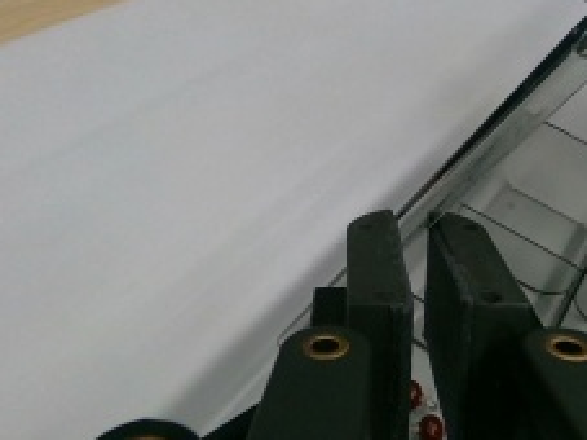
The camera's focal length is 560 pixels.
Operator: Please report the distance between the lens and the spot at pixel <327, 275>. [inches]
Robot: Close to 9.8 inches.
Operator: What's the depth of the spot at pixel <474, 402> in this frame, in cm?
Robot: The camera is 7.5 centimetres from the spot at pixel <474, 402>.
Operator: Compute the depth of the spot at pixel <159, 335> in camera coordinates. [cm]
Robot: 22.3 centimetres from the camera.
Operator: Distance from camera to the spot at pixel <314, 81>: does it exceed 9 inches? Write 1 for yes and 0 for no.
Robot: 1
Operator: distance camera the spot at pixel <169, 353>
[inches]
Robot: It's 8.6 inches away.
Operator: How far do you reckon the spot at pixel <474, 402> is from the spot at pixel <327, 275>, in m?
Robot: About 0.173 metres.
